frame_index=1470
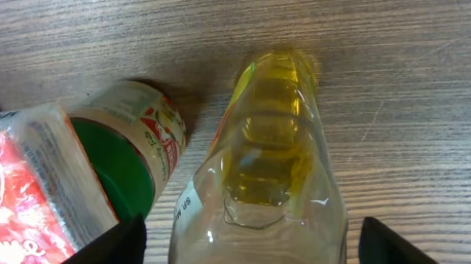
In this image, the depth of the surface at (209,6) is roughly 179 mm.
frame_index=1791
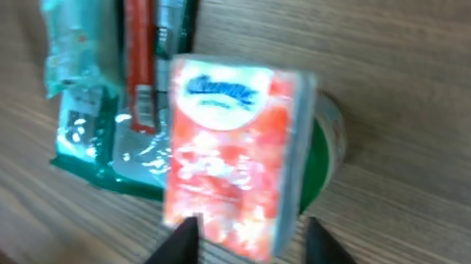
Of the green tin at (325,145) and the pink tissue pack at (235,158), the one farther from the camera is the green tin.
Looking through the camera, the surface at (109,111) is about 291 mm away.
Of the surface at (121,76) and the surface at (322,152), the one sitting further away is the surface at (121,76).
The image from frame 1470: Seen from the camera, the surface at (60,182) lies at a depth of 113 mm.
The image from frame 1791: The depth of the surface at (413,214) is 201 mm.
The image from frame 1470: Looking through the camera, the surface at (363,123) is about 196 mm away.
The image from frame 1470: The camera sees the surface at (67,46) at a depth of 202 mm.
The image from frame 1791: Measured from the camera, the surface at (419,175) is 195 mm away.
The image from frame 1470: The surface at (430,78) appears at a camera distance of 178 mm.
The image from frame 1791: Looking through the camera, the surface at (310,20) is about 210 mm away.
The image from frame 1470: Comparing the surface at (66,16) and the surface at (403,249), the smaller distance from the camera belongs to the surface at (403,249).
